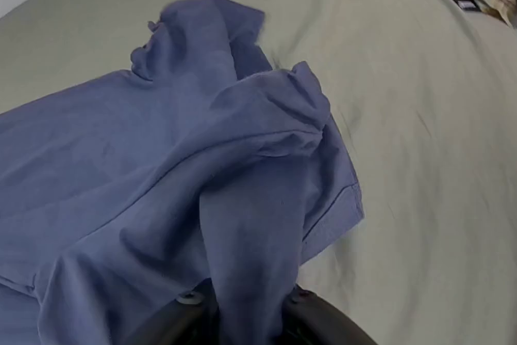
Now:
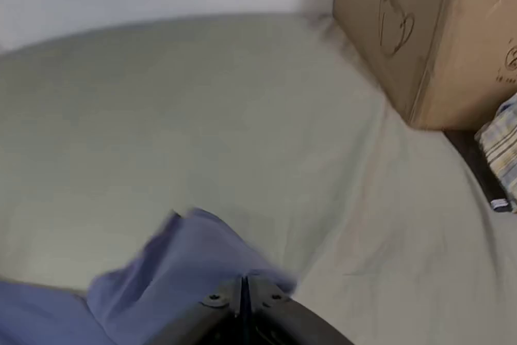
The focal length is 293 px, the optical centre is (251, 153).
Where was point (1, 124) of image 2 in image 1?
[9, 57]
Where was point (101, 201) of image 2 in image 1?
[114, 55]
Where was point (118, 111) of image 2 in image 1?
[116, 6]
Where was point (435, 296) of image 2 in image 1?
[420, 56]
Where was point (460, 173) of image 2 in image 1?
out of view
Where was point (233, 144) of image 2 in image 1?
out of view
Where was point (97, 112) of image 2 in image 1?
[97, 13]
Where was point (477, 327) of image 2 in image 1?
[469, 79]
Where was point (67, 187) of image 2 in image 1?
[82, 60]
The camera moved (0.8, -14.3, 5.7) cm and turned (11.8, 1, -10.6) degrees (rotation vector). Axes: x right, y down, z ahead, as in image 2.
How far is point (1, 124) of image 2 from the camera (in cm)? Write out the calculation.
Match in image 1: (9, 57)
Lens distortion: too large to triangulate
Depth by eye ≈ 45.0 cm
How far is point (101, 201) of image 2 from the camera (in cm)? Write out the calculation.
Match in image 1: (114, 55)
Lens distortion: too large to triangulate
Depth by eye ≈ 31.2 cm
